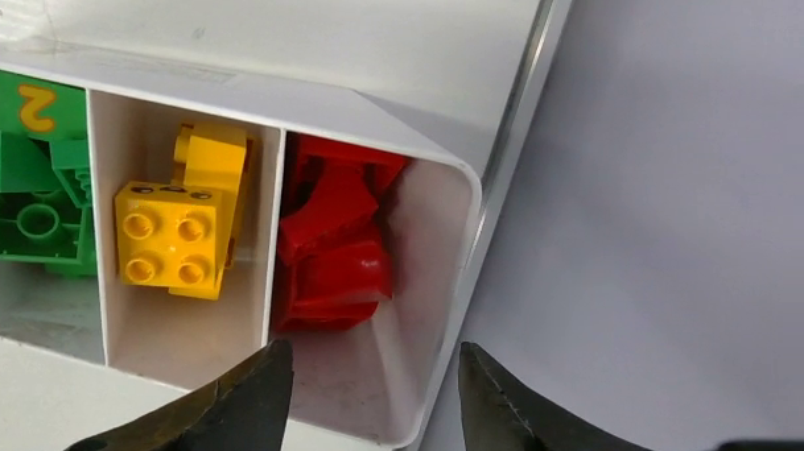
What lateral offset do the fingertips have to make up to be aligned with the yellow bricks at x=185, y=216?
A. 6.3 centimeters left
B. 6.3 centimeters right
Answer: A. 6.3 centimeters left
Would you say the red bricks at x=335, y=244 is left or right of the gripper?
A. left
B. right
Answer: A. left
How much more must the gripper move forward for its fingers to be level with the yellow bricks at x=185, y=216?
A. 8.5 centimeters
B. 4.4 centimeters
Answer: B. 4.4 centimeters
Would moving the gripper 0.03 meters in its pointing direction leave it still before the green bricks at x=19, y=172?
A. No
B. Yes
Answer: B. Yes
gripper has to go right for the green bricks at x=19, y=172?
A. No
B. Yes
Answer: A. No
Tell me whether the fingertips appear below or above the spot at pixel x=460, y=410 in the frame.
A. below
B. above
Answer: B. above
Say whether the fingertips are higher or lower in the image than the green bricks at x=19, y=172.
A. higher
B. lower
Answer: B. lower
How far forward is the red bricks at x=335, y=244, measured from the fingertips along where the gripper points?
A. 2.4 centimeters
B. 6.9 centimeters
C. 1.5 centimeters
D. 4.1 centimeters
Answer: D. 4.1 centimeters
